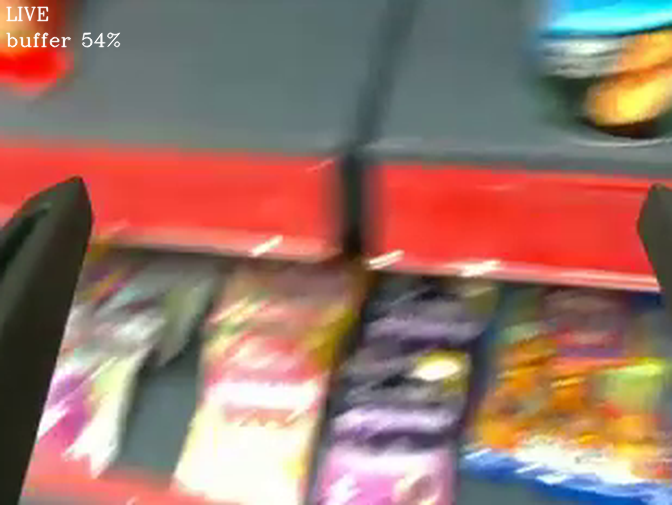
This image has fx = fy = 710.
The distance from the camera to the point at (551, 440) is 57.2 centimeters.
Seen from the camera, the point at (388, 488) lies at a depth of 57.6 centimeters.
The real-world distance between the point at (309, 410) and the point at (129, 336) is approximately 20.6 centimeters.
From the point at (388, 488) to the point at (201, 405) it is 18.9 centimeters.
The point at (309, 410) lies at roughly 61.1 centimeters from the camera.
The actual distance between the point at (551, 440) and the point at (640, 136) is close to 39.0 centimeters.
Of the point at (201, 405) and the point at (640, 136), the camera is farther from the point at (201, 405).
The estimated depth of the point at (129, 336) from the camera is 69.4 centimeters.
